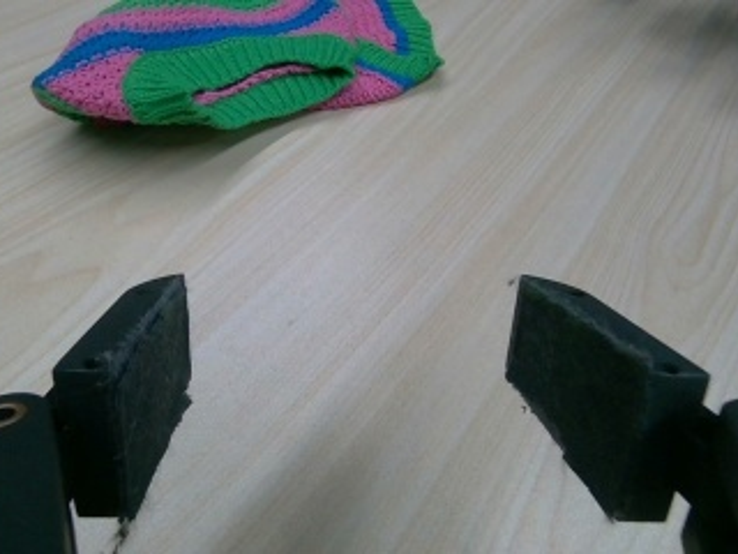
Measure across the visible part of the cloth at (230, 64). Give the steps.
Real size ≈ 18.2 cm
Endpoints: (51, 64), (439, 64)
Size in the image = 439 - 51 = 388 px
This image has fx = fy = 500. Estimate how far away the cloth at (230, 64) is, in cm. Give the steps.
Distance from the camera = focal length · real size / size in the image = 500 · 18.2 / 388 = 23.5 cm
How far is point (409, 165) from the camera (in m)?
0.221
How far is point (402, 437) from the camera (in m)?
0.149
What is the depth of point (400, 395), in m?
0.157
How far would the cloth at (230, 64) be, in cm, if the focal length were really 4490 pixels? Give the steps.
Distance from the camera = focal length · real size / size in the image = 4490 · 18.2 / 388 = 210.6 cm
